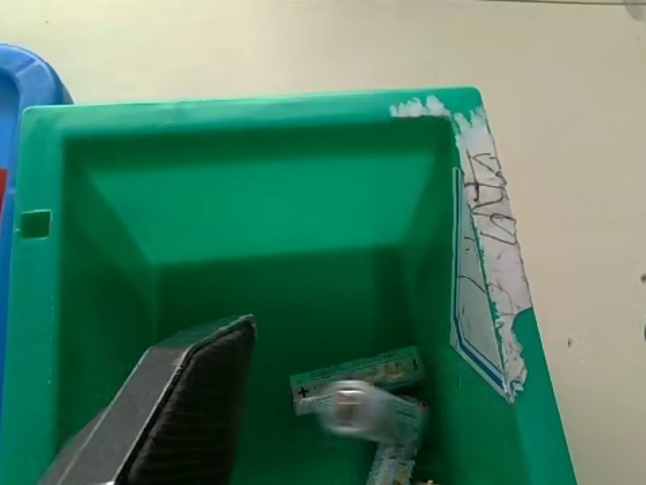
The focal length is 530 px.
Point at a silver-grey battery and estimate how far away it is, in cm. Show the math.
Pixel: (361, 410)
Edges: (324, 402), (422, 422)
Size in pixels = √((422 - 324)² + (422 - 402)²) = 100 px
Real size ≈ 3.5 cm
Depth = focal length · real size / size in pixels = 530 · 3.5 / 100 = 18.6 cm
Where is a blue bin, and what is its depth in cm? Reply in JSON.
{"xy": [2, 73], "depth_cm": 18.7}
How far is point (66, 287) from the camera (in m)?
0.13
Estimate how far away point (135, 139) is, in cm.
14.1
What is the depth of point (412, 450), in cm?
18.9
